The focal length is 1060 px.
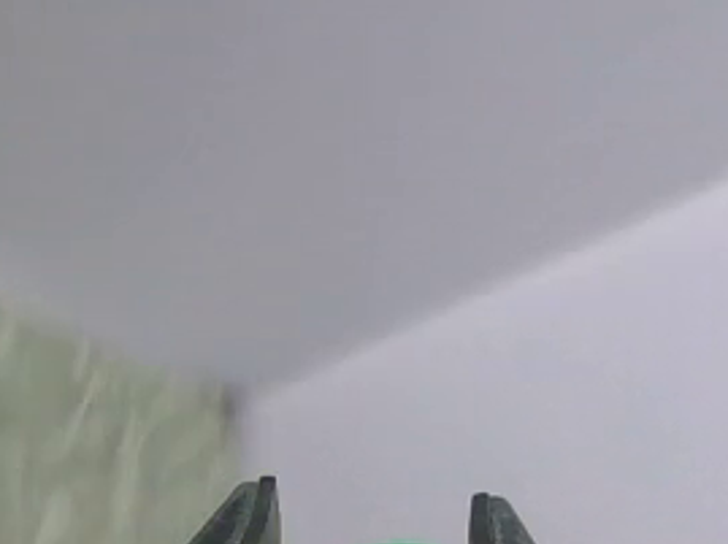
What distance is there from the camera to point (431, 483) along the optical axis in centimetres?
85.8

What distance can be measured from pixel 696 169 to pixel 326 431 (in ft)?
1.247

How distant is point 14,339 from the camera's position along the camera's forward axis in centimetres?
74.7

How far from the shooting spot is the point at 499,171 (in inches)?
29.45

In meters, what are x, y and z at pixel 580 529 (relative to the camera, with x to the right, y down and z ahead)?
(0.165, 0.195, 0.783)

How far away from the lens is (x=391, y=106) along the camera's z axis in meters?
0.666

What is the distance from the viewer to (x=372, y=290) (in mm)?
850

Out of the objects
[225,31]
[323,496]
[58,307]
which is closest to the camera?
[225,31]

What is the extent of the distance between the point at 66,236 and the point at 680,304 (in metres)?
0.449

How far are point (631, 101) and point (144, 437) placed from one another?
437 mm

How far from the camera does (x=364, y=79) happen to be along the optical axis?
64.0 centimetres

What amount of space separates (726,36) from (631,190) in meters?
0.158

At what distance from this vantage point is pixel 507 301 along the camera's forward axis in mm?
879

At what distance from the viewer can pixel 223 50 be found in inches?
23.60

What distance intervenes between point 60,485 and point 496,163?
0.369 metres

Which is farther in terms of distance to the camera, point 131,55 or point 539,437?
point 539,437

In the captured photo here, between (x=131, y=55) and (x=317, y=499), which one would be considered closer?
(x=131, y=55)

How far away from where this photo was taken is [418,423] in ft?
2.895

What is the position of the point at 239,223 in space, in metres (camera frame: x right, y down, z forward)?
(-0.084, -0.032, 0.736)

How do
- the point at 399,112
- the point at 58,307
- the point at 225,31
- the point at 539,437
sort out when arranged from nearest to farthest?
1. the point at 225,31
2. the point at 399,112
3. the point at 58,307
4. the point at 539,437

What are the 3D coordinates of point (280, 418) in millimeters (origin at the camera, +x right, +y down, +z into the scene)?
(-75, 133, 956)

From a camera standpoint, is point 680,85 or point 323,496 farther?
point 323,496

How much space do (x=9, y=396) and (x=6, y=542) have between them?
106 mm
